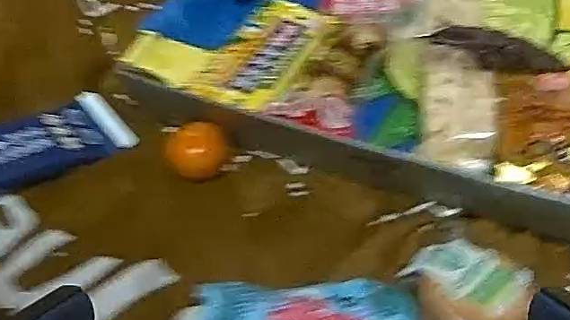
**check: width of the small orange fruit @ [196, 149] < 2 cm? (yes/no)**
no

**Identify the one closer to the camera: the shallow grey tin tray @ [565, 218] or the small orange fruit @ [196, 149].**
shallow grey tin tray

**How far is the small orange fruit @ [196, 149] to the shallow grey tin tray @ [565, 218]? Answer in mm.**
190

